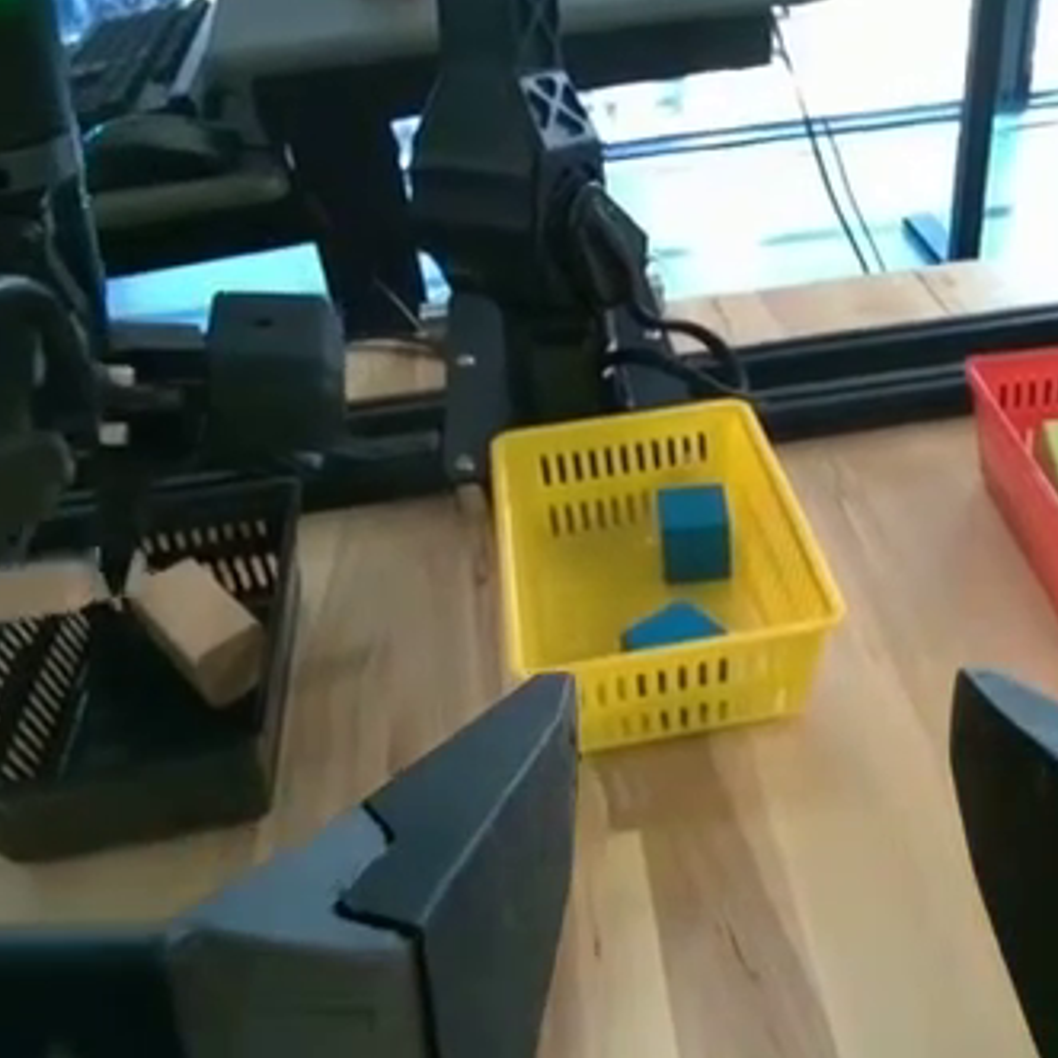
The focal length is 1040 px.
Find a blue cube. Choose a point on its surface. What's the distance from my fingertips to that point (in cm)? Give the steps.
Where the fingertips would meet: at (780, 711), depth ≈ 10.9 cm
Blue cube: at (692, 503), depth ≈ 44.6 cm
Ahead = object depth − fingertip depth = 44.6 − 10.9 = 33.7 cm
Right of the fingertips ≈ -0.5 cm
Down from the fingertips ≈ -3.2 cm
Straight-line distance = √(ahead² + right² + down²) = √(33.7² + (-0.5)² + (-3.2)²) = 33.9 cm
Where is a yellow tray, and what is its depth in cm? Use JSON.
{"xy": [583, 471], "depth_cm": 46.6}
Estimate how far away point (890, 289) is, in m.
0.68
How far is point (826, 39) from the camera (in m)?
3.23
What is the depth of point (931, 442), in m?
0.53
